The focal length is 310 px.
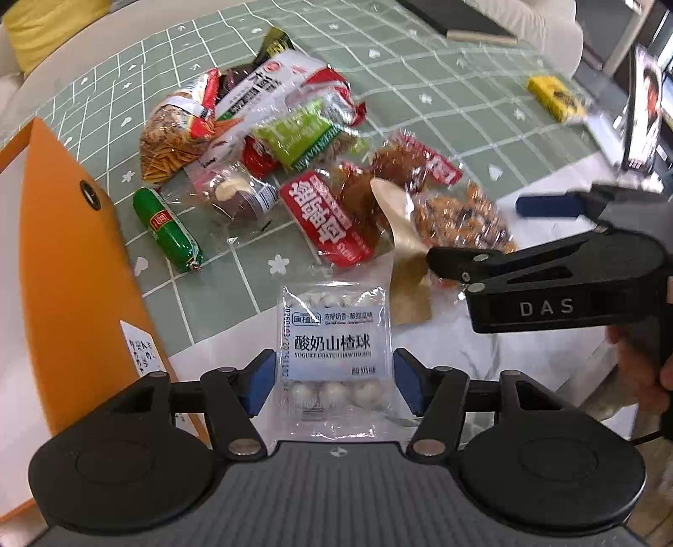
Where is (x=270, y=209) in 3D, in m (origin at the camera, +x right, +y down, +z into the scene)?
(-0.046, -0.048, 0.206)

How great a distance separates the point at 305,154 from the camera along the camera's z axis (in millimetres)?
182

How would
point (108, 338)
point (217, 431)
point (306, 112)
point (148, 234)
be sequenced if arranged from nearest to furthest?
point (217, 431) → point (108, 338) → point (306, 112) → point (148, 234)

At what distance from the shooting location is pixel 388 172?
195 millimetres

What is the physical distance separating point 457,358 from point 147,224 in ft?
0.712

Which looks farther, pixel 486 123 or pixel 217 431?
pixel 486 123

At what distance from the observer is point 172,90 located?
0.865ft

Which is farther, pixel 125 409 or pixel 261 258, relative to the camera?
pixel 261 258

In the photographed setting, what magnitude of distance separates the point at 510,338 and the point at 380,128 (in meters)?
0.188

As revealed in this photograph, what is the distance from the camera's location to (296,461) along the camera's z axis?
0.057 meters

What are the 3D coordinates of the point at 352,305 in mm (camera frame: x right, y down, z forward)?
(7, 11, 148)

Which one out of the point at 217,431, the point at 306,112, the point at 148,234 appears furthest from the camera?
the point at 148,234

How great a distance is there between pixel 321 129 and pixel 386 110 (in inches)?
3.96

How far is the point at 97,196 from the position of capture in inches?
6.83

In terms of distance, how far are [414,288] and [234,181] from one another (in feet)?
0.406

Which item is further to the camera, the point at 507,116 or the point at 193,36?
the point at 193,36

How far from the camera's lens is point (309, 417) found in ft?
0.420

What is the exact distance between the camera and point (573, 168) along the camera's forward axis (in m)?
0.232

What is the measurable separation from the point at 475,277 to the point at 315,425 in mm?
96

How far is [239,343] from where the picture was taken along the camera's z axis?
17.5cm

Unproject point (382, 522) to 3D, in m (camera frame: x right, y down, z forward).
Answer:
(0.007, 0.040, 0.041)

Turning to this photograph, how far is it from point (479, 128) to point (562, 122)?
131 mm

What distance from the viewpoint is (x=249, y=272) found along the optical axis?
190 mm
